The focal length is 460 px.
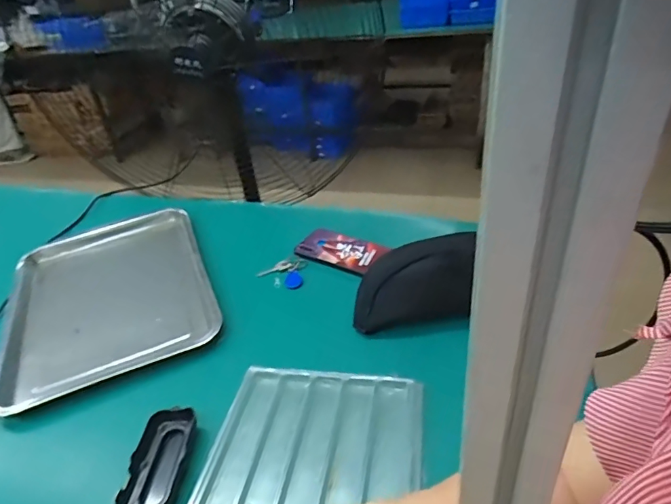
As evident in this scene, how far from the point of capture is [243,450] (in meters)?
0.50

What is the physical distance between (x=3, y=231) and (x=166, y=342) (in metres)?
0.67

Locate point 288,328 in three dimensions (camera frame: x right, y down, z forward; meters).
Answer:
(-0.068, 0.108, 0.645)

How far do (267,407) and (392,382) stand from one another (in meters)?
0.15

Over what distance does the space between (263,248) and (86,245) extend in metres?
0.32

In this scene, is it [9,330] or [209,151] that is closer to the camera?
[9,330]

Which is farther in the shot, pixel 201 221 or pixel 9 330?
pixel 201 221

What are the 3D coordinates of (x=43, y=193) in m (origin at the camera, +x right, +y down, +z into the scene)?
(-0.681, -0.136, 1.067)

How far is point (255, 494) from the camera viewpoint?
466 millimetres

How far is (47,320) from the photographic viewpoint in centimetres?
65.8

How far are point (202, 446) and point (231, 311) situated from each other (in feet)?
0.66

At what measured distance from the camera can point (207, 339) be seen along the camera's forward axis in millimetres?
593

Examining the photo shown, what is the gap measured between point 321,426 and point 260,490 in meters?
0.09

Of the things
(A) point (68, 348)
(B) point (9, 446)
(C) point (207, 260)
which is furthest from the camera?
(C) point (207, 260)

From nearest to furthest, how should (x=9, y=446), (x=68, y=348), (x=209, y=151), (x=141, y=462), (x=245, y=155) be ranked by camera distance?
1. (x=141, y=462)
2. (x=9, y=446)
3. (x=68, y=348)
4. (x=245, y=155)
5. (x=209, y=151)

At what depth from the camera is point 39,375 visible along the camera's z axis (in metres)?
0.58

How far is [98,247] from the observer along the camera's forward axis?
0.82 metres

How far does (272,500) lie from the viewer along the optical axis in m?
0.46

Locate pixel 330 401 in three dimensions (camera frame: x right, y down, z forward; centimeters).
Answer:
(-0.7, 16.9, 51.7)

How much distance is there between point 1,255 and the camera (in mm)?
1005

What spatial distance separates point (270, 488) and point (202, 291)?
30.4cm

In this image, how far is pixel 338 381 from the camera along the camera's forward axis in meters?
0.52

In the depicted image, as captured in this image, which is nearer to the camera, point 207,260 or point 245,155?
point 207,260
